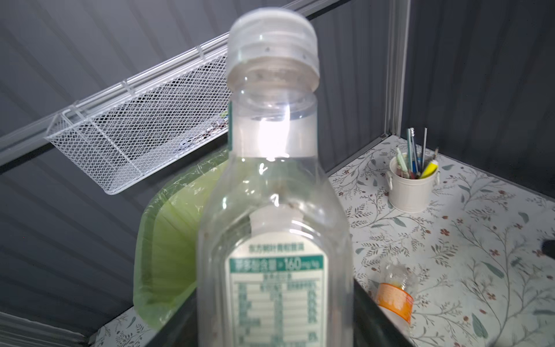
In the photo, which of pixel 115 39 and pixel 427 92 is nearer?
pixel 115 39

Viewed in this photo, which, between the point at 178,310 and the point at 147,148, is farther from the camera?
the point at 147,148

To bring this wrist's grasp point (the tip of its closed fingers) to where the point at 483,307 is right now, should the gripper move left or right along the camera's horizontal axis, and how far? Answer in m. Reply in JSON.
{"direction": "right", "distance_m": 0.364}

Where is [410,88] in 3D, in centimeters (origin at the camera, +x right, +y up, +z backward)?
(42.6, 25.6, -62.6)

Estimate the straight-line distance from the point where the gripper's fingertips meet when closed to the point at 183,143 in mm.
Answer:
310

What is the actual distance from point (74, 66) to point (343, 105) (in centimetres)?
61.7

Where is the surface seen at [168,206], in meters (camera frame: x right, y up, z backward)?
(-0.207, -0.059, -0.369)

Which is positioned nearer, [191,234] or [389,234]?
[191,234]

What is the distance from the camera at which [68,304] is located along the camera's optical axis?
50.2 cm

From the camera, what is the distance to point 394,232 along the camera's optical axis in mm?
480

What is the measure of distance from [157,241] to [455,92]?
30.16 inches

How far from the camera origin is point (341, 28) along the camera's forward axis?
1.624 feet

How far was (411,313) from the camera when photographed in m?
0.34

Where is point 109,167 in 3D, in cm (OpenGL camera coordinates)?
(-25.3, 0.9, -29.3)

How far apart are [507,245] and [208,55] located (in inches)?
27.18

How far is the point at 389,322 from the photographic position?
66 millimetres

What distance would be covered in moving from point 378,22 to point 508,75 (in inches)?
12.33

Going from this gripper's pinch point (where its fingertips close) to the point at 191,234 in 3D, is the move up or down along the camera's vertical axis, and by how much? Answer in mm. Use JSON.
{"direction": "down", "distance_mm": 65}

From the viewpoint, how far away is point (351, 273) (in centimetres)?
7.3

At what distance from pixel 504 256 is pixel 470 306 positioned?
12.6 cm

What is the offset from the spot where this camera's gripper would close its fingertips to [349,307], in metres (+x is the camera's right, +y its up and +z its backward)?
(0.027, 0.006, 0.024)

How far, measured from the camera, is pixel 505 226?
0.41 m

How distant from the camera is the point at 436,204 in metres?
0.49

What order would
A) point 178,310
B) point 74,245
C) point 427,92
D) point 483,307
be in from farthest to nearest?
point 427,92
point 74,245
point 483,307
point 178,310

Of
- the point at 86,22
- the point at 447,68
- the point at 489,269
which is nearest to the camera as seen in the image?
the point at 86,22

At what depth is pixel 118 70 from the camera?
0.34m

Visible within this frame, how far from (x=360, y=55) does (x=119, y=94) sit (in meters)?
0.59
